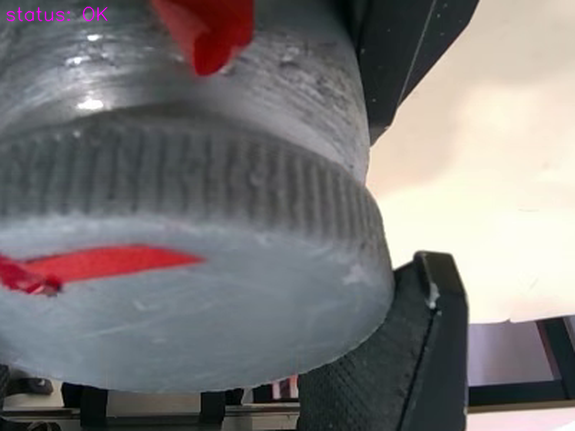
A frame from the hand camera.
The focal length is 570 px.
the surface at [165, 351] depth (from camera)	2.5 inches
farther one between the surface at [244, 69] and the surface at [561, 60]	the surface at [561, 60]
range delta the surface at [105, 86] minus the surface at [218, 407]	-2.5 inches
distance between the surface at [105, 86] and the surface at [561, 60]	11.8 inches
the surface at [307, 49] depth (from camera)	2.3 inches
